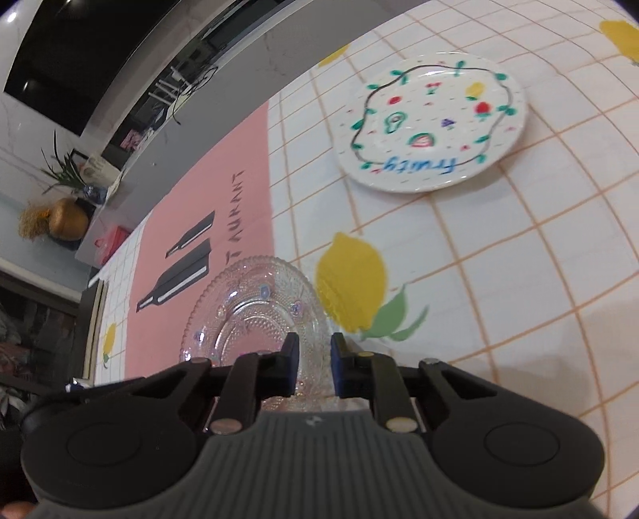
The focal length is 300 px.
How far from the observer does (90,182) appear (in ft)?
5.00

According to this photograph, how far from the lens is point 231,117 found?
1267 millimetres

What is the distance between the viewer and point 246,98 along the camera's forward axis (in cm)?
119.5

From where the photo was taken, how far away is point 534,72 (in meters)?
0.14

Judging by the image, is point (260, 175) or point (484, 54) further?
point (260, 175)

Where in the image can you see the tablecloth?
[519,280]

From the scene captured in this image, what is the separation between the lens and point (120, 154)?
1543mm

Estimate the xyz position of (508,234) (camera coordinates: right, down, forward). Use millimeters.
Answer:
(100, -18, 132)

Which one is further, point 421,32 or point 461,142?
point 421,32

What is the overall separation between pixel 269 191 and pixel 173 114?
4.251 feet

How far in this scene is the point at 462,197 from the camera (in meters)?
0.15

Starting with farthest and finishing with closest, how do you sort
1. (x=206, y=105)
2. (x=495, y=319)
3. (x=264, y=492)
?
(x=206, y=105), (x=495, y=319), (x=264, y=492)

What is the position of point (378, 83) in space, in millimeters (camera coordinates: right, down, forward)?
(54, -158, 215)

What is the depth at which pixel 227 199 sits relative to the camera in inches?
12.02

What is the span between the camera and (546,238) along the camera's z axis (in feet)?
0.39

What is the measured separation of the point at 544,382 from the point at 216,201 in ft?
1.09

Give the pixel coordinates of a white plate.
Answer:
(431, 123)

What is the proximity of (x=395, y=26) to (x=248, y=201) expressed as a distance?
27.0 centimetres

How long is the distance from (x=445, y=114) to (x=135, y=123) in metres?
1.85
